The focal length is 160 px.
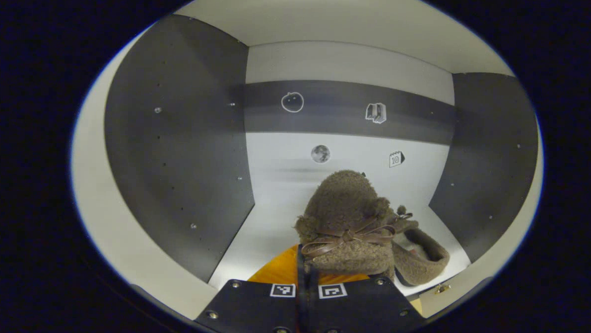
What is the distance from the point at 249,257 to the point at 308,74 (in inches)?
15.96

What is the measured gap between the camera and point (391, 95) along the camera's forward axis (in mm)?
249

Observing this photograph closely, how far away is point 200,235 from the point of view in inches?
7.07

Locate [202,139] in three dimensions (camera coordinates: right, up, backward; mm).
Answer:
(-129, 42, -190)

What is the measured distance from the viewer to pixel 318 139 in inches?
12.27

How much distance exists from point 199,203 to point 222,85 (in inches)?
8.14

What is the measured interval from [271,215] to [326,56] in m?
0.41

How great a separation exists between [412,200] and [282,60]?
0.49 m

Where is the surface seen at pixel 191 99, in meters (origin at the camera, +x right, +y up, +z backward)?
(-0.131, 0.093, -0.148)

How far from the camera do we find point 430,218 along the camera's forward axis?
27.3 cm

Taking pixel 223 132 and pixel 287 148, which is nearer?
pixel 223 132

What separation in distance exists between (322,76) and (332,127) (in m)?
0.12

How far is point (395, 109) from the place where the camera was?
0.26 m

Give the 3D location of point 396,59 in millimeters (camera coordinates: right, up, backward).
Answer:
(212, 260, -210)

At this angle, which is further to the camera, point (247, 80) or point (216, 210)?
point (247, 80)

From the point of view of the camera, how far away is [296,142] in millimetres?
322

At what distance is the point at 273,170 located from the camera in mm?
354

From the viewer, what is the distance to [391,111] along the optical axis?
0.860 feet

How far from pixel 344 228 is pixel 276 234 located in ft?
0.73

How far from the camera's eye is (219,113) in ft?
0.72

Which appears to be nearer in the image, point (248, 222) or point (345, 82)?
point (345, 82)
